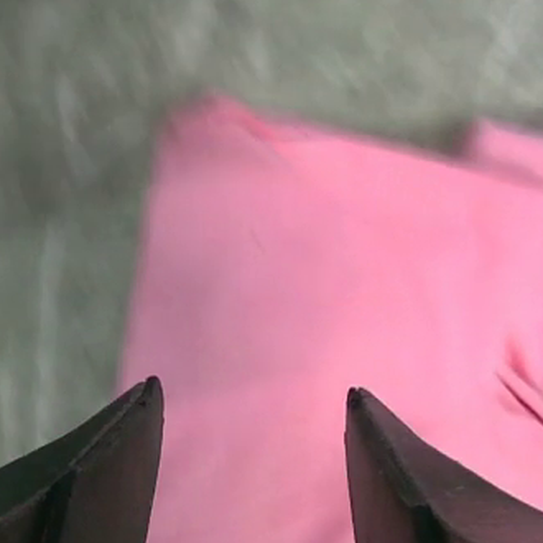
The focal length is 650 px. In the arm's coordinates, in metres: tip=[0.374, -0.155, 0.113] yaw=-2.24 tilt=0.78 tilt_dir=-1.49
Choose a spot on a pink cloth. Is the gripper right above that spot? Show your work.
Pink cloth: pixel (484, 287)
Going straight down, the gripper lands at: (99, 289)
Error right in the image ≈ 0.168 m
Error up in the image ≈ -0.022 m
Image right, in the arm's axes = (cos(yaw), sin(yaw)) = (cos(-2.24), sin(-2.24)) = (-0.620, -0.784)
Image up, in the arm's axes = (-sin(yaw), cos(yaw)) = (0.784, -0.620)
Move = error right × image right + error up × image up = 0.168 × (-0.620, -0.784) + (-0.022) × (0.784, -0.620) = (-0.121, -0.118) m
New position = tip + move = (0.374, -0.155) + (-0.121, -0.118) = (0.253, -0.273) m
Distance to move = √((-0.121)² + (-0.118)²) = 0.169 m
Lined up (within 0.02 m)? 0.169 ≥ 0.02, so no
